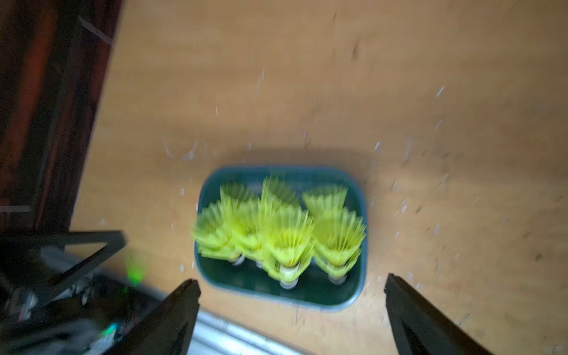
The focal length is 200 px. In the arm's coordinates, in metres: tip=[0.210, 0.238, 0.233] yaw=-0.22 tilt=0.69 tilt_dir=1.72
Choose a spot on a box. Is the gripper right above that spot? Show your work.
Box: pixel (355, 293)
Spot straight below the gripper: (322, 245)
Gap right in the picture ≈ 0.036 m
Gap up in the picture ≈ -0.049 m
Picture right, in the arm's axes = (cos(yaw), sin(yaw)) = (cos(-0.22), sin(-0.22)) = (0.976, -0.218)
Picture up, in the arm's axes = (-sin(yaw), cos(yaw)) = (0.218, 0.976)
Move = gap right * picture right + gap up * picture up = 0.036 * (0.976, -0.218) + (-0.049) * (0.218, 0.976) = (0.024, -0.056) m
Target = tip + move = (0.210, 0.238) + (0.024, -0.056) = (0.234, 0.182) m
Distance to move = sqrt(0.024^2 + (-0.056)^2) = 0.061 m
Lined up (within 0.02 m)? 0.061 >= 0.02, so no
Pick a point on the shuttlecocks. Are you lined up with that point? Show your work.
Shuttlecocks: pixel (286, 233)
Spot straight below the gripper: (322, 245)
Gap right in the picture ≈ -0.042 m
Gap up in the picture ≈ 0.012 m
Picture right, in the arm's axes = (cos(yaw), sin(yaw)) = (cos(-0.22), sin(-0.22)) = (0.976, -0.218)
Picture up, in the arm's axes = (-sin(yaw), cos(yaw)) = (0.218, 0.976)
Move = gap right * picture right + gap up * picture up = -0.042 * (0.976, -0.218) + 0.012 * (0.218, 0.976) = (-0.038, 0.021) m
Target = tip + move = (0.210, 0.238) + (-0.038, 0.021) = (0.172, 0.259) m
Distance to move = sqrt((-0.038)^2 + 0.021^2) = 0.043 m
Lined up (within 0.02 m)? 0.043 >= 0.02, so no
